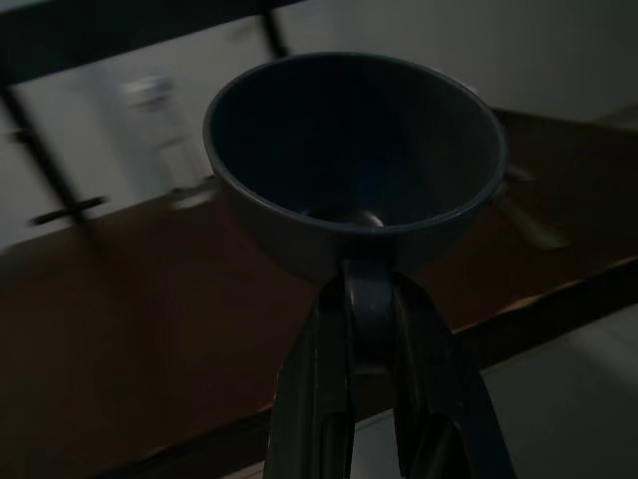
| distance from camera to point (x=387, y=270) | 9.9cm. |
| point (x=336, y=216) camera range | 17.8cm. |
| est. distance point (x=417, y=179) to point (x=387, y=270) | 6.8cm. |
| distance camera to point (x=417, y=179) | 15.6cm. |
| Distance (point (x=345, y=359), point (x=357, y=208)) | 10.9cm. |
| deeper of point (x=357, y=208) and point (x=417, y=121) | Point (x=357, y=208). |
